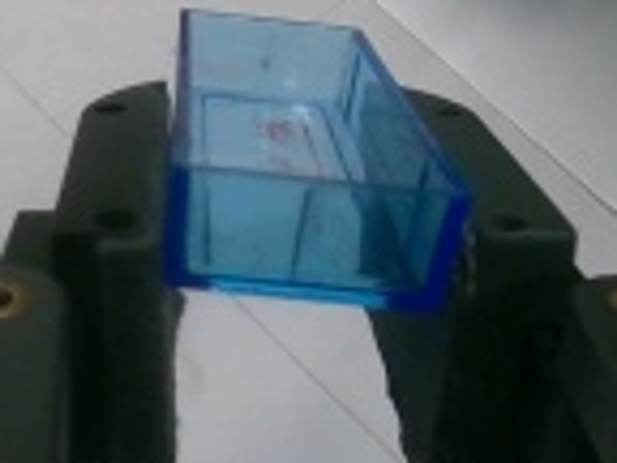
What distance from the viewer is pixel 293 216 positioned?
3.57 inches

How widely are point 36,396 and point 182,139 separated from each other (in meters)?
0.04

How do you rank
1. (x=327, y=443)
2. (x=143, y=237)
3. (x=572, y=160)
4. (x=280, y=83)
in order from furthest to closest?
(x=572, y=160)
(x=327, y=443)
(x=280, y=83)
(x=143, y=237)

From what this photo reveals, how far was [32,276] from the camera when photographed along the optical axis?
0.08 m

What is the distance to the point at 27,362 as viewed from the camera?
0.07 metres

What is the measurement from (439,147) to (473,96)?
0.533 ft

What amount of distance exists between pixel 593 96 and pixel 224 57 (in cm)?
16.7

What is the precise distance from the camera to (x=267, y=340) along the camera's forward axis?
0.20 metres

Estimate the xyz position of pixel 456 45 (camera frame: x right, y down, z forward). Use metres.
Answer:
(0.040, -0.051, 0.262)

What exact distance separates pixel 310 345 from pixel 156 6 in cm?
9.8

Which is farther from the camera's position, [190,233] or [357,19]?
[357,19]

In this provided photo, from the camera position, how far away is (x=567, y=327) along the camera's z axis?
83mm

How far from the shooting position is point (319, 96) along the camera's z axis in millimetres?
128

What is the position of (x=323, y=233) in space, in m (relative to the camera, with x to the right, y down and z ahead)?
(0.001, 0.000, 0.092)

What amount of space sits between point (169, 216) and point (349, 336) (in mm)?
121

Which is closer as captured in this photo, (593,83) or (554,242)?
(554,242)

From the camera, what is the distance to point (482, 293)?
8.9 centimetres

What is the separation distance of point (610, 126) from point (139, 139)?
19.3 cm

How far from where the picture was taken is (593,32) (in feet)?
0.93

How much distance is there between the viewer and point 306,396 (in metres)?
0.20

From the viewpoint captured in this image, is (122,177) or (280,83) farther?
(280,83)

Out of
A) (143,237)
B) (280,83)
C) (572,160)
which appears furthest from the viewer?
(572,160)

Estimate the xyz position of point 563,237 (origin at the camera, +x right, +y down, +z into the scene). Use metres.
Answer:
(0.023, 0.001, 0.089)
